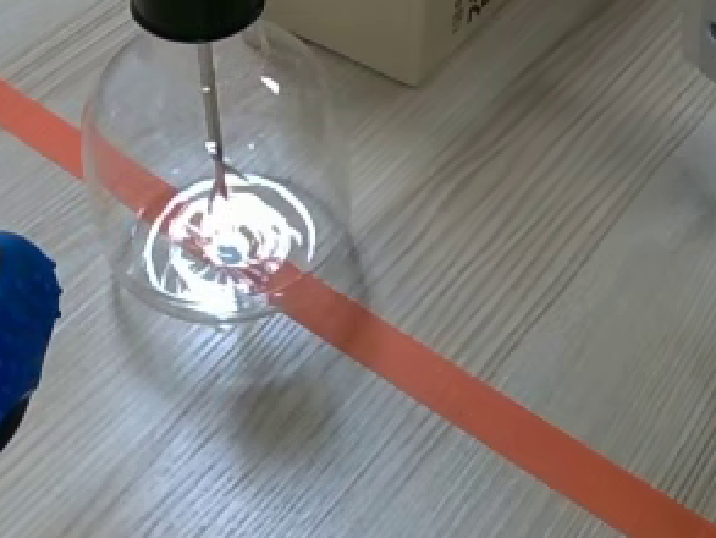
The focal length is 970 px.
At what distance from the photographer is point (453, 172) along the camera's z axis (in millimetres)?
403

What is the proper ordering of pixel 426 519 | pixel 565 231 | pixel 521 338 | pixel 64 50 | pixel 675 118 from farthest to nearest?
1. pixel 64 50
2. pixel 675 118
3. pixel 565 231
4. pixel 521 338
5. pixel 426 519

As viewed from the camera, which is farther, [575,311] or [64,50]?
[64,50]

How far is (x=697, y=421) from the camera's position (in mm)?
330

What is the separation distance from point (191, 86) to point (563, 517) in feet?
0.587

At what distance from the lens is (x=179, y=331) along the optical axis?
35.5 cm

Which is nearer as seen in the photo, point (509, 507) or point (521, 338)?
point (509, 507)

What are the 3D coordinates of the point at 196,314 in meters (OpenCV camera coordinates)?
(-0.058, 0.016, 0.350)

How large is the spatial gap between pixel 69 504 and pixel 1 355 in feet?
0.753

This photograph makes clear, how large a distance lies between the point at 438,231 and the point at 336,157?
6.7 cm

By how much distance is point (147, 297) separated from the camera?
35.1cm

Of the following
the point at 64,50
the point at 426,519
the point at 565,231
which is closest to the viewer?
the point at 426,519

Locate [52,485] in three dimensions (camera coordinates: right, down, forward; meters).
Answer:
(-0.100, 0.071, 0.318)

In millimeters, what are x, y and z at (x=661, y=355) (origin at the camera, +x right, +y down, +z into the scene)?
(109, 31, 346)

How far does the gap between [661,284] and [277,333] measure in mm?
146

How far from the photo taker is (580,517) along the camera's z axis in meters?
0.309

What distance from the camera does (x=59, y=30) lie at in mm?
463

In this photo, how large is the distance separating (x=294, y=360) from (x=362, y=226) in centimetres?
6.8

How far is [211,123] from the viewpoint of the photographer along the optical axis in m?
0.299

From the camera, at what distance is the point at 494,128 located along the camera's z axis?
420mm

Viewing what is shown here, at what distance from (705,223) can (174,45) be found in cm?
22.3

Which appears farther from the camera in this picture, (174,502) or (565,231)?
(565,231)

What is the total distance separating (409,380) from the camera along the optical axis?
0.341 meters
